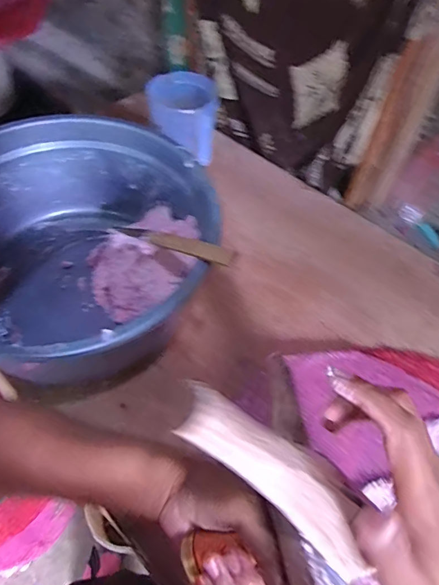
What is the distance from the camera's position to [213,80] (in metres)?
0.879

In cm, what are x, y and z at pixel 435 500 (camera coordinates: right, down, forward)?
(10.6, 10.2, 22.9)

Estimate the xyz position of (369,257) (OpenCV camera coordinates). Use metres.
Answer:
(0.254, -0.062, 0.772)

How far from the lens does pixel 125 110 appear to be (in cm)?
100.8

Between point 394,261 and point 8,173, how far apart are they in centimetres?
65.5

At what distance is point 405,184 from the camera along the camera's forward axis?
90.3 cm

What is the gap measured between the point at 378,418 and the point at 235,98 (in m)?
0.823

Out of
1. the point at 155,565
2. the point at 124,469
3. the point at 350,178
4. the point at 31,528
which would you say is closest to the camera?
the point at 124,469

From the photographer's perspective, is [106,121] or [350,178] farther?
[350,178]

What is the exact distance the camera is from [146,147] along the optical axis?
2.160 feet

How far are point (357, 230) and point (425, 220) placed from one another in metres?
0.196

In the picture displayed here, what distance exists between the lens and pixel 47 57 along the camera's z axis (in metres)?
1.223

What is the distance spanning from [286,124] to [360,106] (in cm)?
15.5

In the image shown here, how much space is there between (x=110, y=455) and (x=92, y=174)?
20.76 inches

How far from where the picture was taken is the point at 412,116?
80.4 centimetres

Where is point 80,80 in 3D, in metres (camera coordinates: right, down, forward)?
(-0.441, -0.672, 1.330)

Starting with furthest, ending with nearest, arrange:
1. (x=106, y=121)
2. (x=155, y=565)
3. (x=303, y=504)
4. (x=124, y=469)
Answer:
1. (x=106, y=121)
2. (x=155, y=565)
3. (x=124, y=469)
4. (x=303, y=504)

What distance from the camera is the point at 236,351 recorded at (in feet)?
2.141

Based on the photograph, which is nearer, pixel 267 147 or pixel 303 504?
pixel 303 504

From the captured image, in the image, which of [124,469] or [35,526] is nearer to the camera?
[124,469]

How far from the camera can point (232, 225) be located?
0.793m

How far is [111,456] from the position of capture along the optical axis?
0.322 m

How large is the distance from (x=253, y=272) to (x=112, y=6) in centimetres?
103.9
